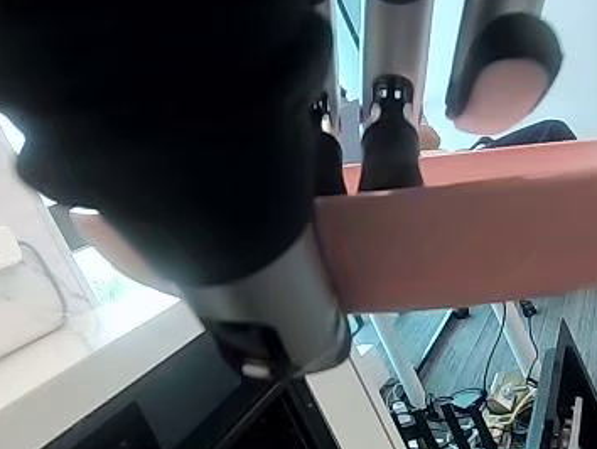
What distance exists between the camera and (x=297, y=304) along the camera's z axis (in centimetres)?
7.8

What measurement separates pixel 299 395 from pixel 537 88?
1.980ft

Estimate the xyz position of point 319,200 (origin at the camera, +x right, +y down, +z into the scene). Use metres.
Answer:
(0.003, -0.004, 0.080)

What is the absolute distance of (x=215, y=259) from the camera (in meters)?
0.069

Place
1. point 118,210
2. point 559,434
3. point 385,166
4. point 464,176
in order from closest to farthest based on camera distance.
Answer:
point 118,210 → point 385,166 → point 464,176 → point 559,434

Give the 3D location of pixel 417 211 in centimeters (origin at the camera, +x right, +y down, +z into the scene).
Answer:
(1.8, -0.2, 7.7)

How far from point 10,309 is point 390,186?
31.30 inches

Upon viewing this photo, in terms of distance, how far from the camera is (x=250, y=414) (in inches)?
21.35

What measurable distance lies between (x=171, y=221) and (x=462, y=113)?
83mm

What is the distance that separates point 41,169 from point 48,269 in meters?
0.804

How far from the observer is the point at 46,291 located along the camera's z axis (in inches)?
31.02

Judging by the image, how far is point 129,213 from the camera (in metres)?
0.065

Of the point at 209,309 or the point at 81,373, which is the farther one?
the point at 81,373

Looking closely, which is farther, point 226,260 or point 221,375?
point 221,375

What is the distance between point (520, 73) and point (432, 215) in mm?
49

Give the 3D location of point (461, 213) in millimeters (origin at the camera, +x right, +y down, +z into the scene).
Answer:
(24, -2, 75)

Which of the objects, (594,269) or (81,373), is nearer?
(594,269)

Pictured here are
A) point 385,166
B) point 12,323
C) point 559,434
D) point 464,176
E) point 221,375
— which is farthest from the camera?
point 12,323

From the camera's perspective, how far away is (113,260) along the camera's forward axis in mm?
113

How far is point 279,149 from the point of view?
0.063 m

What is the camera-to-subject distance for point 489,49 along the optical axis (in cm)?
10.4

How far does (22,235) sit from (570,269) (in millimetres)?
815

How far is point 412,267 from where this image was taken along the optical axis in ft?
0.264
